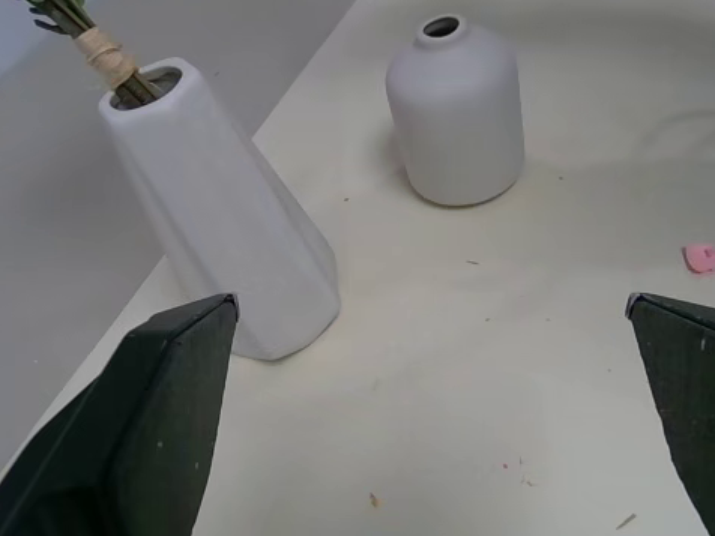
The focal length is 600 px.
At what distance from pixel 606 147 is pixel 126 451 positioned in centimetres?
34.9

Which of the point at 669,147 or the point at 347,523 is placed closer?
the point at 347,523

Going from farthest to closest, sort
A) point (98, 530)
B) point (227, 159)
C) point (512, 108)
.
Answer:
1. point (512, 108)
2. point (227, 159)
3. point (98, 530)

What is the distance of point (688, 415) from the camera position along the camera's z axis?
8.4 centimetres

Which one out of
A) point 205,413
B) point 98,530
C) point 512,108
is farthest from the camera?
point 512,108

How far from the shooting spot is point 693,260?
0.926ft

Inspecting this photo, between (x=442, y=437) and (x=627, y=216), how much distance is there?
157 millimetres

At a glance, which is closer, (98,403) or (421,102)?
(98,403)

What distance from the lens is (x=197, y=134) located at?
0.23 m

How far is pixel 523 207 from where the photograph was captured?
1.110ft

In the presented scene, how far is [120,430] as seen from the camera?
6.4 cm

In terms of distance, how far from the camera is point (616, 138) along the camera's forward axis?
13.91 inches

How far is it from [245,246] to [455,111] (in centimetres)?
12.5

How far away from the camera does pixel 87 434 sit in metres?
0.06

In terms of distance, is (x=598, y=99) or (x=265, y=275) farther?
(x=598, y=99)

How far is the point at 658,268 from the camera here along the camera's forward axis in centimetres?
28.6

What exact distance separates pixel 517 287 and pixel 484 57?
11.7 cm

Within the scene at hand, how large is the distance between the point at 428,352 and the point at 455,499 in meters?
0.07

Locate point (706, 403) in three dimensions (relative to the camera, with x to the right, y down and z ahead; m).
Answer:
(0.048, 0.018, 0.079)

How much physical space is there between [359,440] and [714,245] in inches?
7.78

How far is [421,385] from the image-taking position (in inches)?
11.19

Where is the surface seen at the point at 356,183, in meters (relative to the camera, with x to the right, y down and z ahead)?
(0.000, -0.056, 0.394)

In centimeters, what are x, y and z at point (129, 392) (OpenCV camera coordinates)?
(-2.6, 1.4, 6.9)
